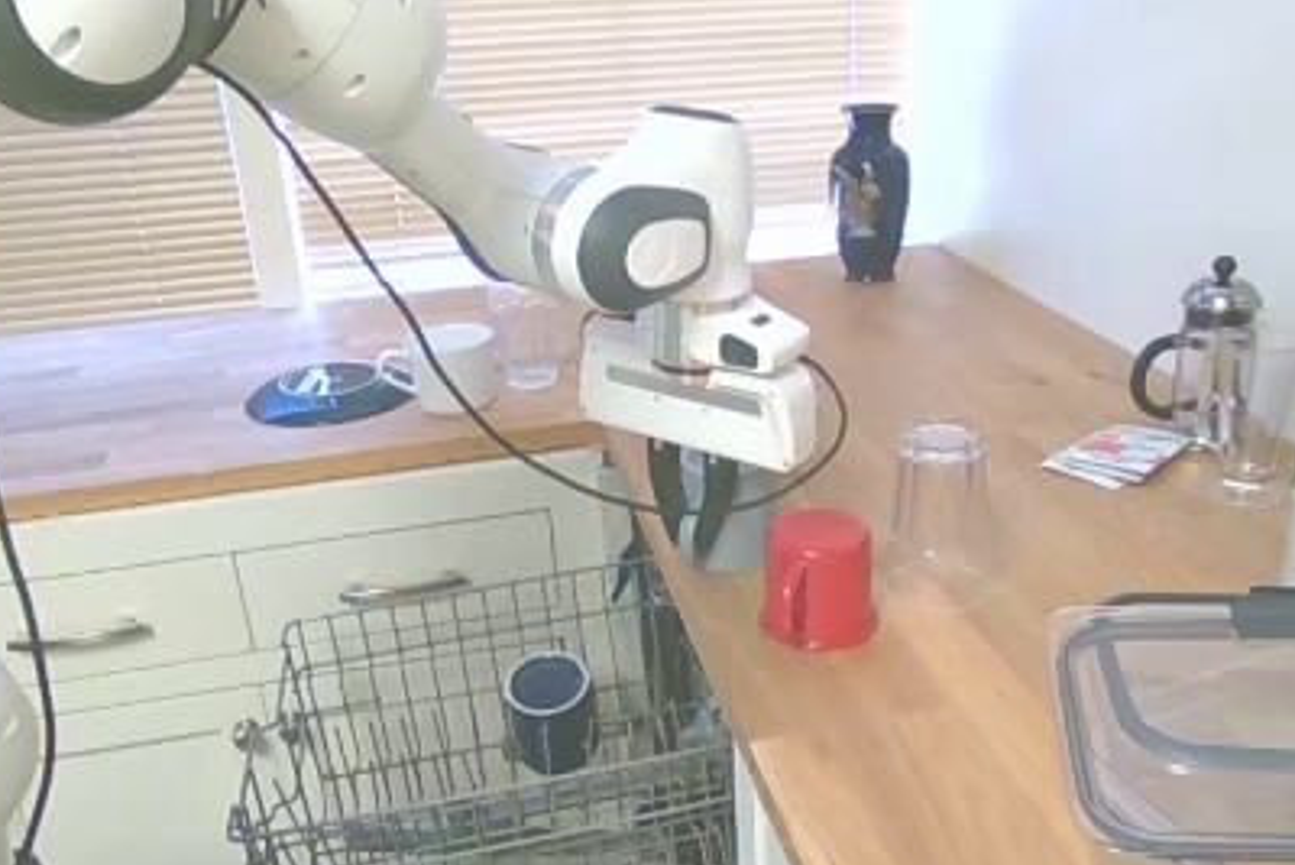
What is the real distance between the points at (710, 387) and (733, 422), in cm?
3.2
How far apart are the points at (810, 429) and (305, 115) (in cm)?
42.8
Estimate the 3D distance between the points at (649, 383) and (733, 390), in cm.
7.7
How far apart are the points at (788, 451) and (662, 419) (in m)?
0.112
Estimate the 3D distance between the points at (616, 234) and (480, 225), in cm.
12.1
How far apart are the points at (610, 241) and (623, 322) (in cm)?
17.9
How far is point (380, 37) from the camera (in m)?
0.646
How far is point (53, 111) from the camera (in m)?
0.512
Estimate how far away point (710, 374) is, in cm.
93.9
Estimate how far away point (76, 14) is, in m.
0.488
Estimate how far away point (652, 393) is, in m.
0.977
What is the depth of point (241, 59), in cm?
62.8
